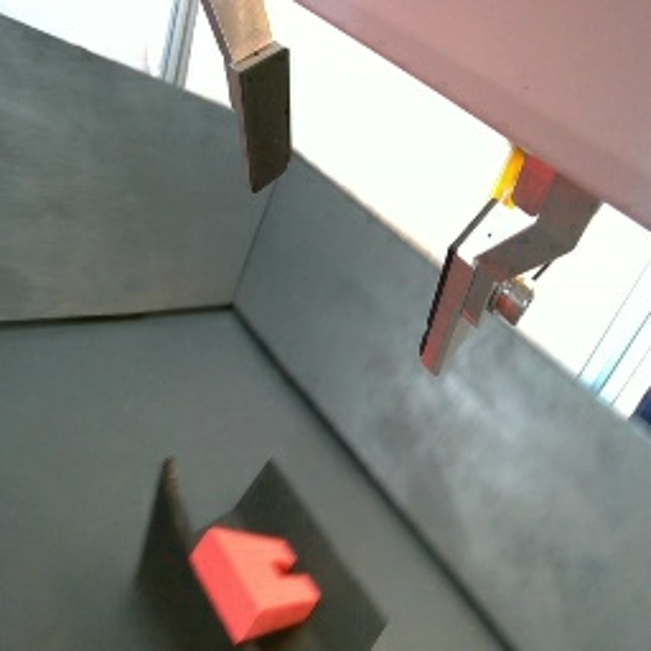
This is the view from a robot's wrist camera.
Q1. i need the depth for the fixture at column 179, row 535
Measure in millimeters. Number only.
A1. 210

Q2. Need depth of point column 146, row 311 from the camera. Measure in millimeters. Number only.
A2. 424

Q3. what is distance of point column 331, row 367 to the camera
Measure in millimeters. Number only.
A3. 453

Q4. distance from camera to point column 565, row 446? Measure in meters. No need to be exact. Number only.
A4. 0.38

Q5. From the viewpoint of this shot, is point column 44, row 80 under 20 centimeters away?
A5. No.

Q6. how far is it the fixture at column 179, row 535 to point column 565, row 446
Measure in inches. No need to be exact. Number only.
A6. 14

